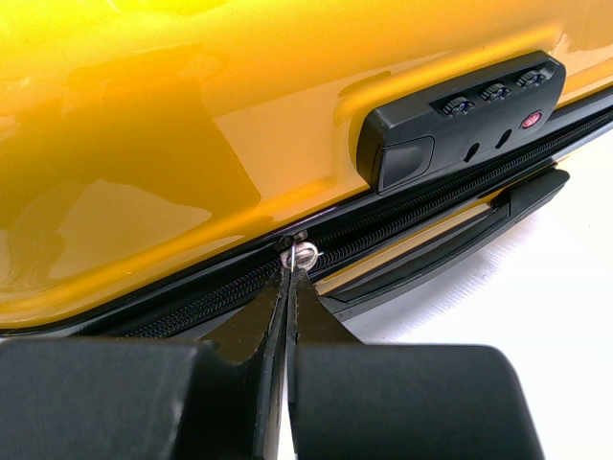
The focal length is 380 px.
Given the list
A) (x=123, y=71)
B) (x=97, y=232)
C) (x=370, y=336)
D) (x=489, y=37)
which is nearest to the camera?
(x=123, y=71)

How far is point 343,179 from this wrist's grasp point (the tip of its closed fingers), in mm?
43

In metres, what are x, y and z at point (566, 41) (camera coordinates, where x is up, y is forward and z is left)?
(0.077, 0.148, -0.103)

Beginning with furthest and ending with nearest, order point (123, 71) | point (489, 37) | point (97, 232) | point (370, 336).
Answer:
point (370, 336) > point (489, 37) > point (97, 232) > point (123, 71)

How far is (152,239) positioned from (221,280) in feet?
0.114

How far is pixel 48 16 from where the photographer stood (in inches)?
3.03

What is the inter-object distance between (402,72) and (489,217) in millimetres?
128

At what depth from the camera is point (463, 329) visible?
0.264 meters

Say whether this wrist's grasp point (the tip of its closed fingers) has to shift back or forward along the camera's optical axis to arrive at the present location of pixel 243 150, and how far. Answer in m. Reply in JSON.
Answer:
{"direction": "back", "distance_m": 0.039}

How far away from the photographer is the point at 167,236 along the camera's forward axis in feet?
0.389

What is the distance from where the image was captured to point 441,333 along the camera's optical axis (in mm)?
262

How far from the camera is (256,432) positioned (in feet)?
0.212

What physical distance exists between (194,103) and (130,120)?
1.6 centimetres

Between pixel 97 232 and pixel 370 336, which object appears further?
pixel 370 336

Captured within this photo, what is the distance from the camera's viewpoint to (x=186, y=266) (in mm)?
134

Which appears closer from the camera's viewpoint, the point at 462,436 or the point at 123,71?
the point at 462,436

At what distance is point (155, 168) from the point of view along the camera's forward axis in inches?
3.92

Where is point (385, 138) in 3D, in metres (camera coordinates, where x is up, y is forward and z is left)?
(0.031, 0.120, -0.025)

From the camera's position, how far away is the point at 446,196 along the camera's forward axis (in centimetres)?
17.7

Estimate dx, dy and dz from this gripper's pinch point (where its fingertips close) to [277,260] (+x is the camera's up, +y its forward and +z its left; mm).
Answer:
(7, 1, 6)

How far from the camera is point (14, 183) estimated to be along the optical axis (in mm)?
86

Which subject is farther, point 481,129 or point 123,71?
point 481,129

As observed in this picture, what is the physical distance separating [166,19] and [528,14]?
120 millimetres

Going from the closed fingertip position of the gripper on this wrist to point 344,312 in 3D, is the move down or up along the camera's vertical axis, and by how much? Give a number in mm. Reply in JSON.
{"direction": "down", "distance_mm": 24}

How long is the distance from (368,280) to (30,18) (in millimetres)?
163

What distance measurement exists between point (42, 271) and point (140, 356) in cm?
9.7

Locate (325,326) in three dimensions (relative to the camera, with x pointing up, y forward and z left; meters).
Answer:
(-0.021, 0.088, -0.004)
